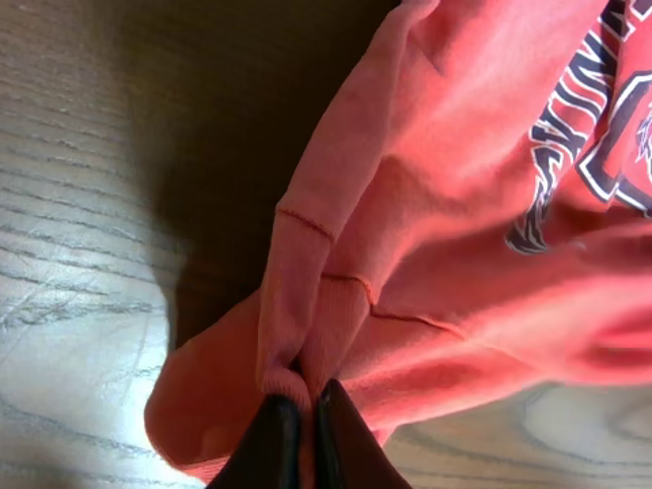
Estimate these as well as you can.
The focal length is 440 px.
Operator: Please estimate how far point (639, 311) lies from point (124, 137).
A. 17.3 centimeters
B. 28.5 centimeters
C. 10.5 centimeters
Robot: B
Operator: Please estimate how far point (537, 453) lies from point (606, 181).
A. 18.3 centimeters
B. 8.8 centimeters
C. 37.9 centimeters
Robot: A
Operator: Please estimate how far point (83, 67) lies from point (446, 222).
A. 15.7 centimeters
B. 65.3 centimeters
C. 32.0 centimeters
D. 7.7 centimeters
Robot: A
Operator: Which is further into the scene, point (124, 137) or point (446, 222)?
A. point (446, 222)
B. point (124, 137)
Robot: A
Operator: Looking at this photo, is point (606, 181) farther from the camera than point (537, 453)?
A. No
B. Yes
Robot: A
